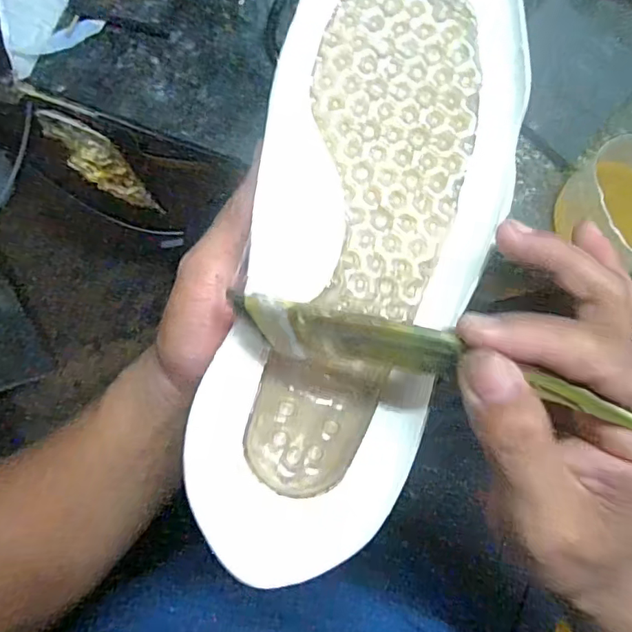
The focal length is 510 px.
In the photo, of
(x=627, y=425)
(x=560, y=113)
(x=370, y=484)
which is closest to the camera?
(x=627, y=425)

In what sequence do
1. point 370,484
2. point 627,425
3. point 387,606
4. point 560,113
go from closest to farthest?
point 627,425 < point 370,484 < point 387,606 < point 560,113

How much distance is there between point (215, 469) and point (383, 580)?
0.17 meters

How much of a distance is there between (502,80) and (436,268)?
0.299 ft

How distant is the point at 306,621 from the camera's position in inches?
12.89

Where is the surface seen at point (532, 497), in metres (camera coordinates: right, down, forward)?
(0.070, 0.057, 0.164)

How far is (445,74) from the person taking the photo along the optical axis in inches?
8.66

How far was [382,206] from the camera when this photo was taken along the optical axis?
224 mm

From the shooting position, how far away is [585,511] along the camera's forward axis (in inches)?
6.67

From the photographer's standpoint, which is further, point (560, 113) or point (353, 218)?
point (560, 113)

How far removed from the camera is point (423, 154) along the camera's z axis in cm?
22.3

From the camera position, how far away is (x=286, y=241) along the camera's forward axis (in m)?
0.21

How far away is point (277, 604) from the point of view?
13.03 inches

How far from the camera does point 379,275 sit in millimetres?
223

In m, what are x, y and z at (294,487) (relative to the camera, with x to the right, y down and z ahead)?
(-0.008, 0.073, 0.228)

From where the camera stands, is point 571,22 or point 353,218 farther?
point 571,22

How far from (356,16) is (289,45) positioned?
0.04 metres

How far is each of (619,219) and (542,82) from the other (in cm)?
14.0

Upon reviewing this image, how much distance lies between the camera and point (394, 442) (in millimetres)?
217

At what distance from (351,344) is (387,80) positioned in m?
0.13

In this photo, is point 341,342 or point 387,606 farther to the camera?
point 387,606

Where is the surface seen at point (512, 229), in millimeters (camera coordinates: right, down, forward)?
(72, -32, 178)

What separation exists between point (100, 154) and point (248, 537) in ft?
1.49
